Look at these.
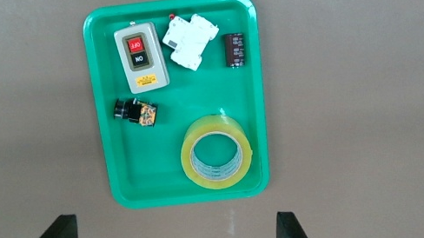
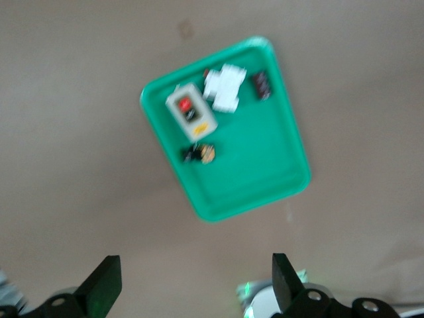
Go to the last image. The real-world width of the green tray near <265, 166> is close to 0.266m.
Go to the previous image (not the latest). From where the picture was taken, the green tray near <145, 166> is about 0.579m away.
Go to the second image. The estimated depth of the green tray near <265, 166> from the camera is 0.567m.
